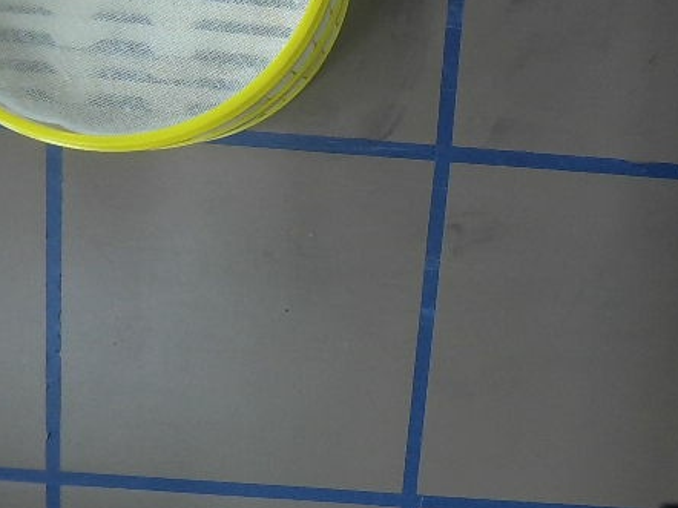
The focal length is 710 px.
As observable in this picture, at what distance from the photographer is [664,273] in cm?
44.8

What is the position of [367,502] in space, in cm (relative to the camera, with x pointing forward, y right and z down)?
(48.8, 2.0, 17.2)

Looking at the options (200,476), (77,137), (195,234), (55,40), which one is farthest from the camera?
(200,476)

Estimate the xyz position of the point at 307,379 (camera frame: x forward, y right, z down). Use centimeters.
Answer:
(47.4, -2.1, 8.4)

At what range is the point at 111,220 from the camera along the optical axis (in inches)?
18.20

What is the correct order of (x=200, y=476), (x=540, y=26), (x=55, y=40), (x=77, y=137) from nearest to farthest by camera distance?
(x=77, y=137) → (x=55, y=40) → (x=540, y=26) → (x=200, y=476)

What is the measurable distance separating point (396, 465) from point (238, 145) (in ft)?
0.781

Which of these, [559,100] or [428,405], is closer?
[559,100]

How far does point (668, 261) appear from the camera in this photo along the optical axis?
0.446 m

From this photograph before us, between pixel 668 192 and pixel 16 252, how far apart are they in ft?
1.375

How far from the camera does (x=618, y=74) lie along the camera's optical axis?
16.83 inches

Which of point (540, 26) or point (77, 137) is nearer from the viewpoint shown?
point (77, 137)

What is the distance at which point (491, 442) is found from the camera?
475 mm

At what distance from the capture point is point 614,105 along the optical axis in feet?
1.414

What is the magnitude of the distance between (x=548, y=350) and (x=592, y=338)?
30mm

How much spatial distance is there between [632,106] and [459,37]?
11.7 cm

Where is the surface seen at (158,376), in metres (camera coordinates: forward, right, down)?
(0.480, -0.119, 0.082)

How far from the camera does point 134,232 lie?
46.3 cm

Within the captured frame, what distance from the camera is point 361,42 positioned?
0.433 m

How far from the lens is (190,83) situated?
1.194 ft

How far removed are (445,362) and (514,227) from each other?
10.0 centimetres

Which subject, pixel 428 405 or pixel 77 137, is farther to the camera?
pixel 428 405

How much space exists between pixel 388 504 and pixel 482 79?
0.955ft
